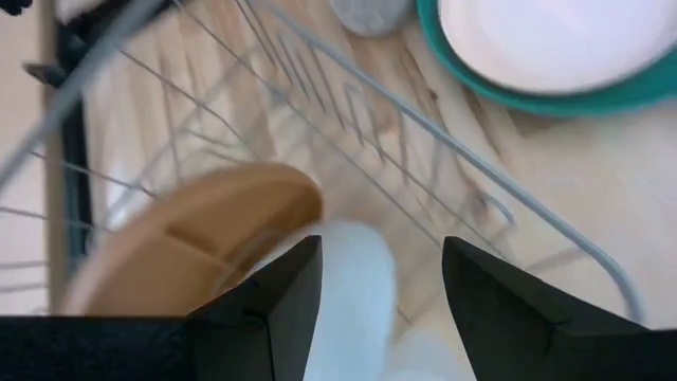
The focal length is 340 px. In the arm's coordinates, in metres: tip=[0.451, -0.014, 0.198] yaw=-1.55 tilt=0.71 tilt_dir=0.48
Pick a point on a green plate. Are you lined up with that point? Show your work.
Green plate: pixel (647, 88)
Where the gripper would land if lowered vertically: (440, 274)
Offset right in the picture ~ 0.163 m
Offset up in the picture ~ 0.131 m
Picture right, in the arm's axes = (cos(yaw), sin(yaw)) = (cos(-1.55), sin(-1.55)) = (0.021, -1.000)
Picture up, in the arm's axes = (-sin(yaw), cos(yaw)) = (1.000, 0.021)
Move = offset right * picture right + offset up * picture up = 0.163 * (0.021, -1.000) + 0.131 * (1.000, 0.021) = (0.134, -0.160) m
Goal = tip + move = (0.451, -0.014) + (0.134, -0.160) = (0.585, -0.174) m
Distance to move = sqrt(0.134**2 + (-0.160)**2) = 0.209 m
Lined up (within 0.02 m)? 0.209 >= 0.02, so no
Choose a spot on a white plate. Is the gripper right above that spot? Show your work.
White plate: pixel (551, 47)
Where the gripper would land if lowered vertically: (440, 274)
Offset right in the picture ~ 0.112 m
Offset up in the picture ~ 0.193 m
Picture right, in the arm's axes = (cos(yaw), sin(yaw)) = (cos(-1.55), sin(-1.55)) = (0.021, -1.000)
Picture up, in the arm's axes = (-sin(yaw), cos(yaw)) = (1.000, 0.021)
Move = offset right * picture right + offset up * picture up = 0.112 * (0.021, -1.000) + 0.193 * (1.000, 0.021) = (0.195, -0.108) m
Goal = tip + move = (0.451, -0.014) + (0.195, -0.108) = (0.646, -0.122) m
Distance to move = sqrt(0.195**2 + (-0.108)**2) = 0.223 m
Lined up (within 0.02 m)? 0.223 >= 0.02, so no
